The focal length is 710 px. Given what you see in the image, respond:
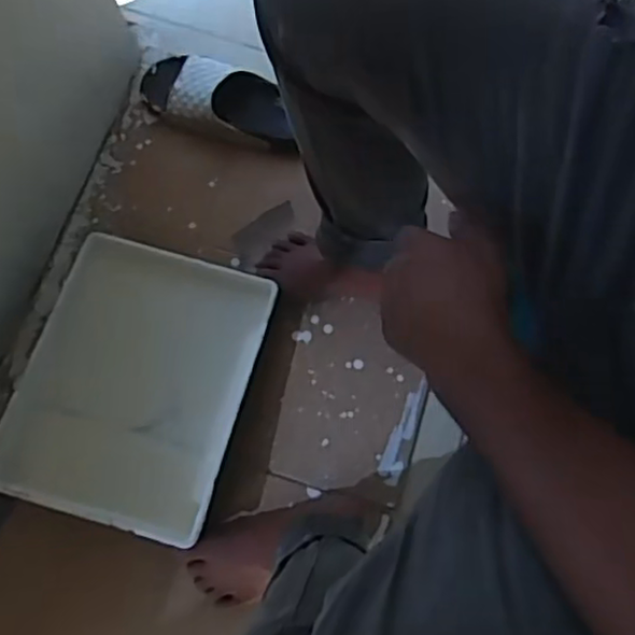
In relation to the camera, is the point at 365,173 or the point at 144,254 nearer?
the point at 365,173

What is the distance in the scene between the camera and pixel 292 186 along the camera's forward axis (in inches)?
40.83

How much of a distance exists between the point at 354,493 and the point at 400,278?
1.728 ft

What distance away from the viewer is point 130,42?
1095 mm

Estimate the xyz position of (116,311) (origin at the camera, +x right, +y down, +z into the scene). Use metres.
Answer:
(-0.271, -0.011, 0.972)

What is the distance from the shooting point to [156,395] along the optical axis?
38.12 inches

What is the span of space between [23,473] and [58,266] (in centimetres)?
29.4

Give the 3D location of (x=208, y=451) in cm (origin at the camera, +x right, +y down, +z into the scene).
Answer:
(-14.1, 17.1, 94.4)

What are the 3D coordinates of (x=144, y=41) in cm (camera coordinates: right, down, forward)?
(-27.1, -43.7, 110.0)

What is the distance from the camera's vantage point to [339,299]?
100.2 centimetres

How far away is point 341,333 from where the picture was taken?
1001mm

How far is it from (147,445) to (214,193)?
0.370 meters

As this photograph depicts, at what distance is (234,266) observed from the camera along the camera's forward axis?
1025mm

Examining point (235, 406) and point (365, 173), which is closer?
point (365, 173)

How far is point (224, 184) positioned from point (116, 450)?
0.403m

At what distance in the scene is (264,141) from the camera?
105.8 centimetres

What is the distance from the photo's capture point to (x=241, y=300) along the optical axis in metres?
0.967

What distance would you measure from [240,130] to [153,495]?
1.727ft

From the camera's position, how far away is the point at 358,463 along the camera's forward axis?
96.3 centimetres

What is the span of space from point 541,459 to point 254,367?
0.590m
